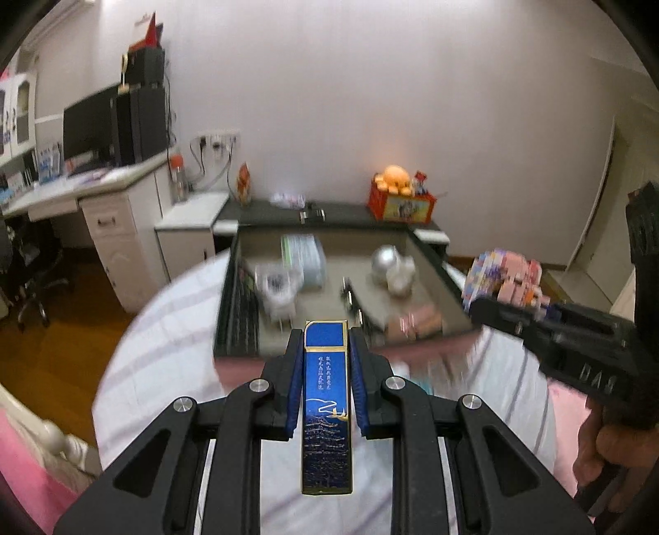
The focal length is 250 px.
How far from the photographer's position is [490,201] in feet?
4.920

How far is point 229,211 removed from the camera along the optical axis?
3.958 feet

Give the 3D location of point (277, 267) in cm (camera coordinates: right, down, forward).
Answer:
(-5.4, -0.4, 29.6)

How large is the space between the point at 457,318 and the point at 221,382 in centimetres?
27.8

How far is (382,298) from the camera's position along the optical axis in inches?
13.39

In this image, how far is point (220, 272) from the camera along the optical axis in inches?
13.92

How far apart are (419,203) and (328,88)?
30.18 inches

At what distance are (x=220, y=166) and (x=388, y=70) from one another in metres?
1.042

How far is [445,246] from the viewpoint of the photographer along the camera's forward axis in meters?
1.229

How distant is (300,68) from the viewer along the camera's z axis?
957mm

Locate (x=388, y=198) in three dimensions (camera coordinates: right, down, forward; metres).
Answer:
(0.326, -0.365, 1.213)

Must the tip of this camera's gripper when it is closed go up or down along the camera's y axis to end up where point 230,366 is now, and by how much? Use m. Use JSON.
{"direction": "down", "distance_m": 0.046}

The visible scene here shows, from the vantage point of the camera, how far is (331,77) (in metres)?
1.002

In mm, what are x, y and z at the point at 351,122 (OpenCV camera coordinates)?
(145, -778, 1164)

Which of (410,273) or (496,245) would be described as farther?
(496,245)

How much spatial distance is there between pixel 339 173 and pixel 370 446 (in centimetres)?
134.5

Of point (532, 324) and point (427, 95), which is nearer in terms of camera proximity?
point (532, 324)

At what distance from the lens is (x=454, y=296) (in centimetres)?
29.5

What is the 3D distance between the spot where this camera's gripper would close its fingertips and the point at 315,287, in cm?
21.3

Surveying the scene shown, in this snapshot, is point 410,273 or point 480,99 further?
point 480,99

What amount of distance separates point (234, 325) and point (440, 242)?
1203 millimetres

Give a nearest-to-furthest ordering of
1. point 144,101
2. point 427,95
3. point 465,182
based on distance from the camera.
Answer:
1. point 144,101
2. point 427,95
3. point 465,182

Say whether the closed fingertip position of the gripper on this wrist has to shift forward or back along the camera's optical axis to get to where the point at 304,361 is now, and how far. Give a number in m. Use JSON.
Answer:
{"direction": "back", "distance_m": 0.025}

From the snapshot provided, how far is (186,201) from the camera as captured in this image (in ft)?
3.939

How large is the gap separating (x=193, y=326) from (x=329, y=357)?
227 millimetres

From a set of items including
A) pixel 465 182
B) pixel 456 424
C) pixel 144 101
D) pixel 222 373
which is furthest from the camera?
pixel 465 182

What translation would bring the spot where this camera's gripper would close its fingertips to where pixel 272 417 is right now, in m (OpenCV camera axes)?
(-0.016, 0.011, -0.062)
